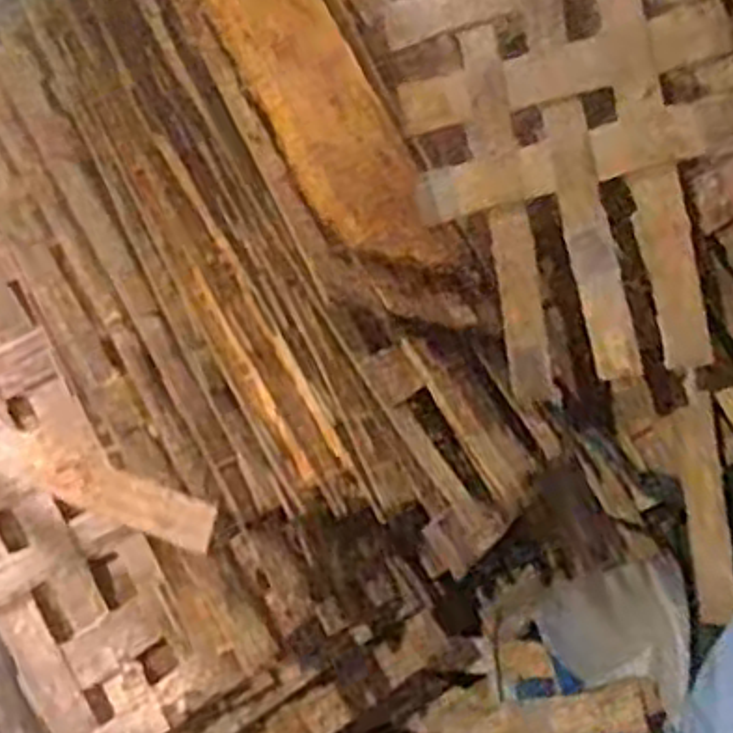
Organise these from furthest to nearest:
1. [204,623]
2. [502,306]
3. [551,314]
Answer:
[551,314] → [502,306] → [204,623]

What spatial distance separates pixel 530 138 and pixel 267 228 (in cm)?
21.2

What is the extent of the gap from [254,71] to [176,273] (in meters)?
0.149

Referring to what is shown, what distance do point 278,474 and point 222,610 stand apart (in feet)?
0.297

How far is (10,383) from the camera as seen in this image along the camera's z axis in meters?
0.801

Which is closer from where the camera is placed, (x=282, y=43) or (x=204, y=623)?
(x=204, y=623)

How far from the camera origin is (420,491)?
0.664 metres

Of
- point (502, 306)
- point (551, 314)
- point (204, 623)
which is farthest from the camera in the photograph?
point (551, 314)

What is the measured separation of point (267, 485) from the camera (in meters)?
0.708

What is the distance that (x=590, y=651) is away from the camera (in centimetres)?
83.5

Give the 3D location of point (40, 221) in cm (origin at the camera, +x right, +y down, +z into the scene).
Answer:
(-22.3, -10.0, 73.8)

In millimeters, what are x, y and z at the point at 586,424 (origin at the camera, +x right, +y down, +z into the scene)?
(168, 43, 843)

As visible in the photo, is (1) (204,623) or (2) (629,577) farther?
(2) (629,577)

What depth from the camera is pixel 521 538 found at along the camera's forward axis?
895 millimetres

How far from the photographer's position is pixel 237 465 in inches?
28.03

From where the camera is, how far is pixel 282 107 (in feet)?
2.365

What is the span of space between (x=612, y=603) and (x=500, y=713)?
0.117 meters

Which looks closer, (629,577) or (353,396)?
(353,396)

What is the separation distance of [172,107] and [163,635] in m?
0.361

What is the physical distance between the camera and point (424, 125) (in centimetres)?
78.5

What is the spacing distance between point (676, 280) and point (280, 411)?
0.920 feet

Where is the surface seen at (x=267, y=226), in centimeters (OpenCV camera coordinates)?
(-6.4, -9.0, 69.5)

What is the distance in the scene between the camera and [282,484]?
2.325ft
